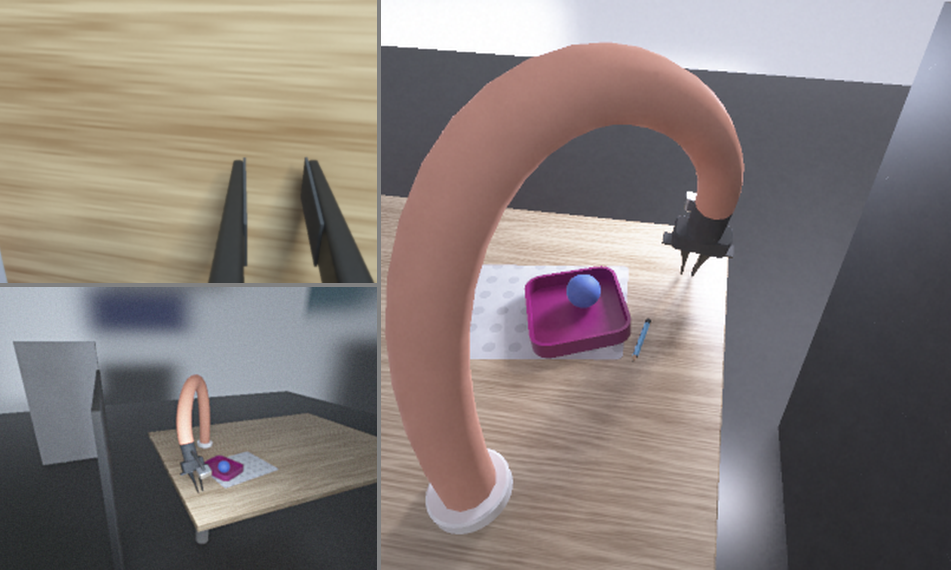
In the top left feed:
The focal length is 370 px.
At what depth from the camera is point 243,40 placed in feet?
0.363

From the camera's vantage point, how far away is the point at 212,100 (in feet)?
0.389

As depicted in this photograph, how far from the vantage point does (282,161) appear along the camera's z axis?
11.7 centimetres

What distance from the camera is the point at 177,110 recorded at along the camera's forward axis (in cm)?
12.3

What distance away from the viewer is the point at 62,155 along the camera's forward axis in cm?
14.1

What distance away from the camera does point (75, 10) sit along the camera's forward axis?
12.4 centimetres

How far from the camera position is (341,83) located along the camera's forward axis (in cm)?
10.6

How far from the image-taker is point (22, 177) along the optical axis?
148 millimetres

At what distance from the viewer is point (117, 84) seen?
0.127 meters

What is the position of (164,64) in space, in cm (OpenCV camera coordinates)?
(-0.7, -2.5, 12.0)
